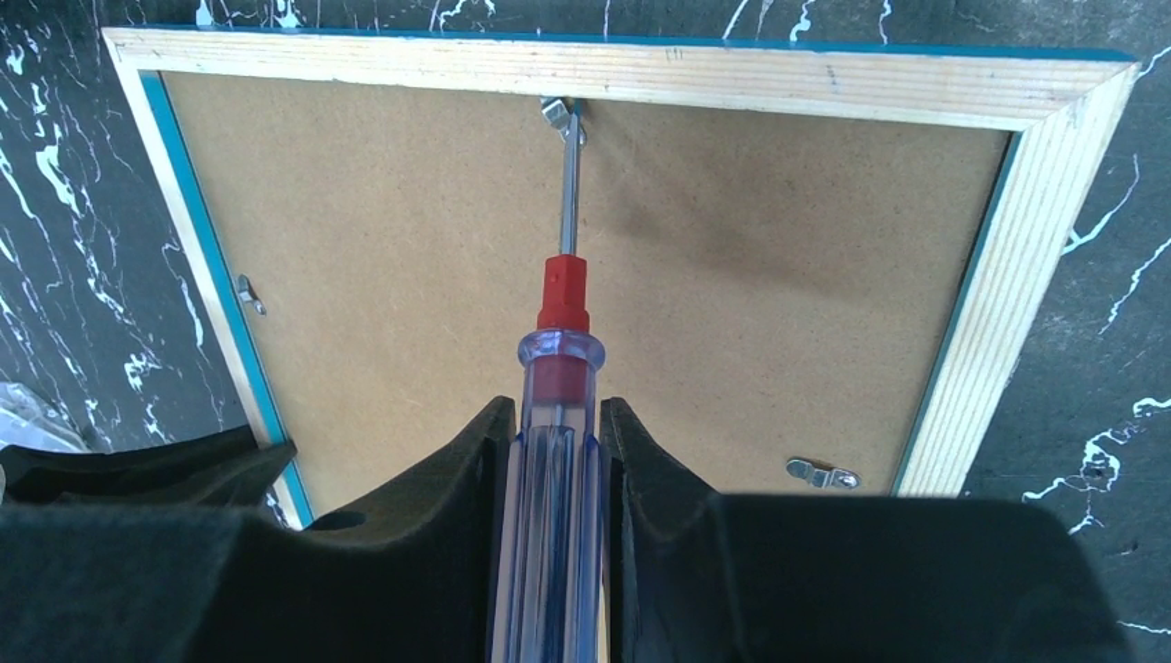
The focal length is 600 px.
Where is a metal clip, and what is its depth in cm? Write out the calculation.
Location: (823, 475)
Endpoints: (786, 467), (858, 485)
Size in the image = √((858 − 786)² + (485 − 467)²) = 74 px
Actual size ≈ 2.3 cm
Depth = focal length × actual size ÷ size in the image = 600 × 2.3 ÷ 74 = 18.6 cm
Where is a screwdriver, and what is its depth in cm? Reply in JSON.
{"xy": [554, 484], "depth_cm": 12.4}
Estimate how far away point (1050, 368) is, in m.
0.164
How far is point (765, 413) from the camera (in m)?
0.201
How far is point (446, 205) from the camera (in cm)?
21.9
